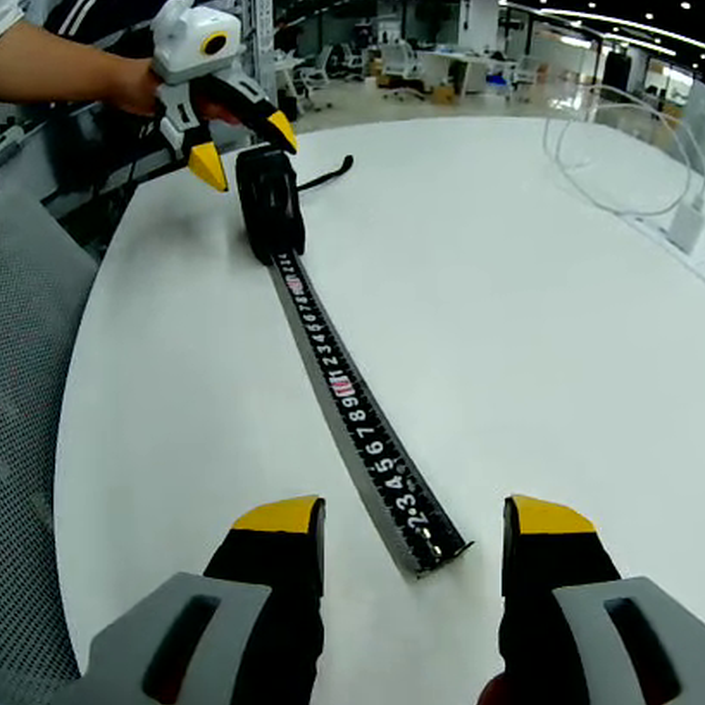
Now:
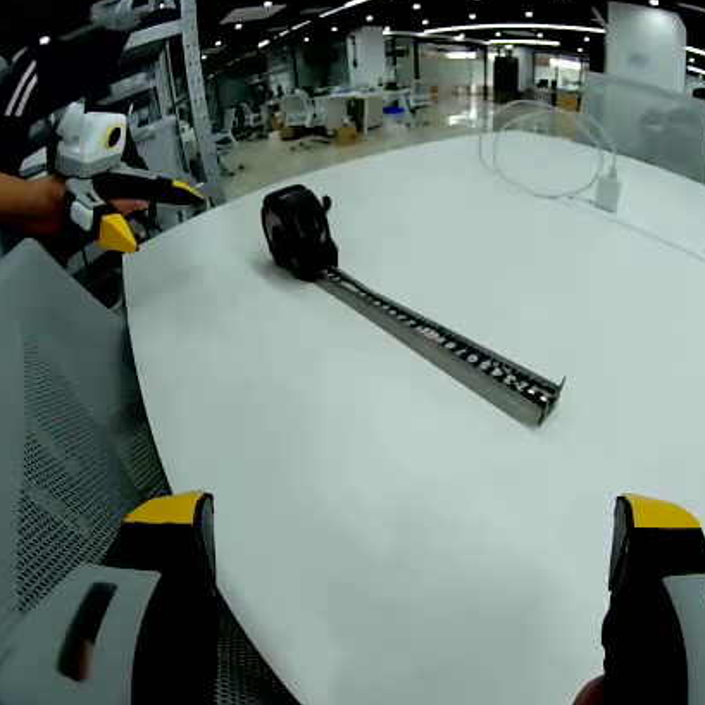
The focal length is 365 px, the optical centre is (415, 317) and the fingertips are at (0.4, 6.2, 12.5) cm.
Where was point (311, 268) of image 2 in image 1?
[268, 248]
